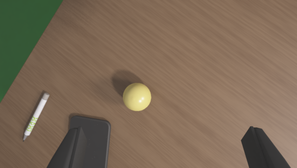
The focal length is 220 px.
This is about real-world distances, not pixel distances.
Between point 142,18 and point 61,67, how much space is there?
6.44 inches

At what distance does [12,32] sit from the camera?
1.376 metres

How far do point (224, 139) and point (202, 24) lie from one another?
0.176 metres

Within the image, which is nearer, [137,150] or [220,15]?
[220,15]

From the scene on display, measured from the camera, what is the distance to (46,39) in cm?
39.0

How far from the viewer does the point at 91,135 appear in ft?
1.232

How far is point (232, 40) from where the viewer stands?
32.5 cm

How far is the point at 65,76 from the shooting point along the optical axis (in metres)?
0.387

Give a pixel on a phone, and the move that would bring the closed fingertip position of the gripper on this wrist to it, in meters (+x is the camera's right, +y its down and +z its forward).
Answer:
(95,140), offset (-0.098, 0.067, 0.247)

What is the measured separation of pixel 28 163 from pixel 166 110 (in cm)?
28.0

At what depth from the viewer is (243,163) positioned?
33.4cm

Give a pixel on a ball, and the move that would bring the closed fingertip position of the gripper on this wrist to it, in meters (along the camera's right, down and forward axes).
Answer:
(137, 96), offset (-0.026, -0.010, 0.190)

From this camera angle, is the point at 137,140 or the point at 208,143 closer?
the point at 208,143

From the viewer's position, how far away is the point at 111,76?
369 millimetres

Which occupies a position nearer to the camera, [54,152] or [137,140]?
[137,140]

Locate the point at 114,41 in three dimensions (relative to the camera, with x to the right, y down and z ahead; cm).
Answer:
(-5.4, -6.9, 36.3)

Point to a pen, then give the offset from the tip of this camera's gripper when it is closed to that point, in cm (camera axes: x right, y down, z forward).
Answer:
(36, 115), offset (-20.8, 2.8, 26.7)

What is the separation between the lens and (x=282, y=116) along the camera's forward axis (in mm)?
318

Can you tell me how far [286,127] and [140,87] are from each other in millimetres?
216

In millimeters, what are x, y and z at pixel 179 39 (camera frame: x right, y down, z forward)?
(47, -69, 341)
